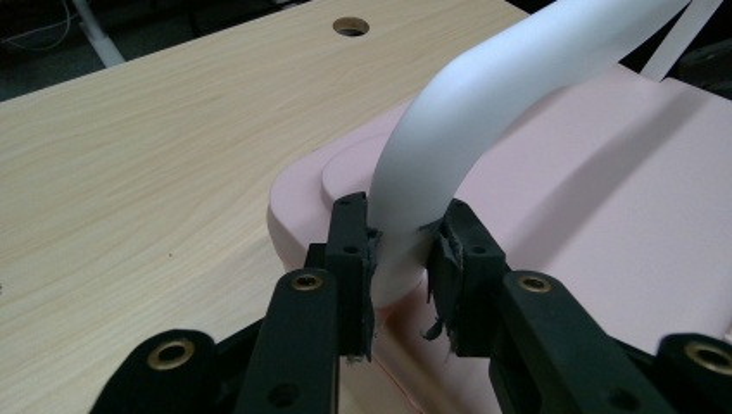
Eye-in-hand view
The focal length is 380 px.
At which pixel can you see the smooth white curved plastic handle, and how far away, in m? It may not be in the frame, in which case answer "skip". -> (x=484, y=112), 0.078 meters
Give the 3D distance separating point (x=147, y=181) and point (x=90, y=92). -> That's roughly 0.151 meters.
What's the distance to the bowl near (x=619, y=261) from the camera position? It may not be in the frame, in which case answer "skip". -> skip
